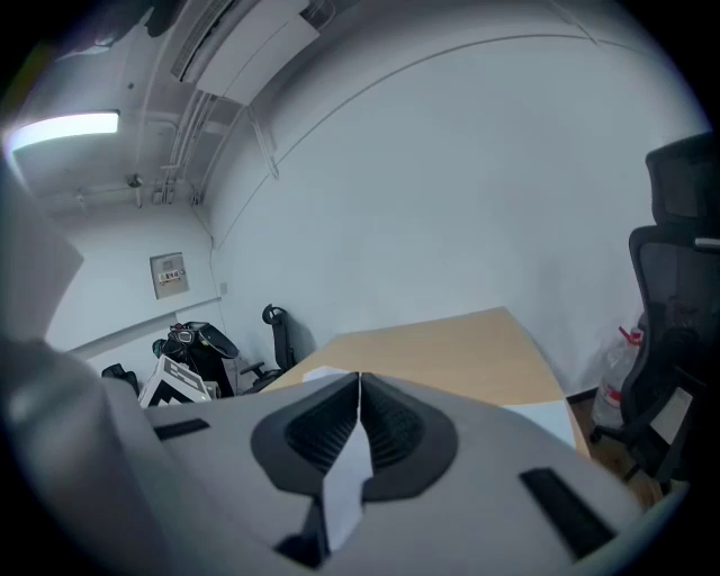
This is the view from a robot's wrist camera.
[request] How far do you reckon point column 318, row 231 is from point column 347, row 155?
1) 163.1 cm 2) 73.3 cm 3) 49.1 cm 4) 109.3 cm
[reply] 3
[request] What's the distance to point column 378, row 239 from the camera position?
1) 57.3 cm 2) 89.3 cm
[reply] 2
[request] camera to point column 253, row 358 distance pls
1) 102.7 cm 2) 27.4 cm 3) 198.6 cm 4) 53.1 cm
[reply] 3
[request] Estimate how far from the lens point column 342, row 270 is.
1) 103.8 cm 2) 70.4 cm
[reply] 1
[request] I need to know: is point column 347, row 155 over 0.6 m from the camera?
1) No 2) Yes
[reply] 2
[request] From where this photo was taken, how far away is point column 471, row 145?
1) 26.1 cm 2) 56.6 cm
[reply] 2
